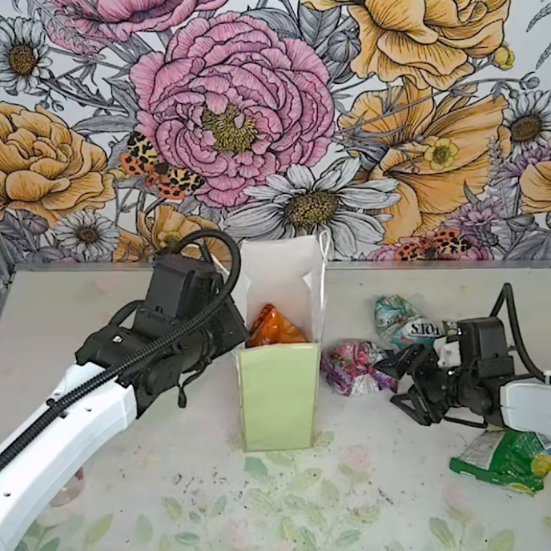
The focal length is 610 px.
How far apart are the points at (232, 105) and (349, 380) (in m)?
0.495
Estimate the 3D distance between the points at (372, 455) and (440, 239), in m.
0.505
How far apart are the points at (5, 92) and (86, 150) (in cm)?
15.4
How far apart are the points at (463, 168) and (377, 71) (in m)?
0.253
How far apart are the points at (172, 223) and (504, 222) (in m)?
0.657
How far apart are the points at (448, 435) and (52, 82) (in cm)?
85.8
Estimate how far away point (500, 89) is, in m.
0.987
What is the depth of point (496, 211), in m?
1.182
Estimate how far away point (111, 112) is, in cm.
101.7
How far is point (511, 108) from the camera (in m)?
1.017
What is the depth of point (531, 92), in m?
0.999
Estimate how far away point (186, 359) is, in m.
0.683
